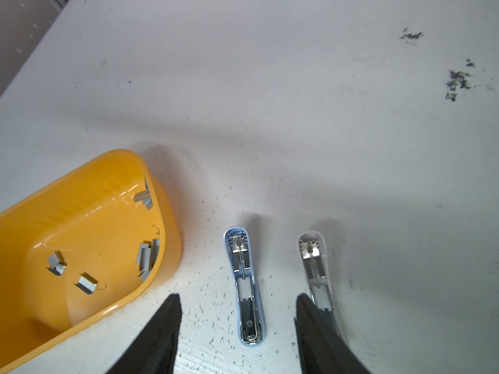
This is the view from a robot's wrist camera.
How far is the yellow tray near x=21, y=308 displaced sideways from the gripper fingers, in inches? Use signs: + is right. -10.7
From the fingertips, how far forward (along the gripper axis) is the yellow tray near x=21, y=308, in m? 0.112
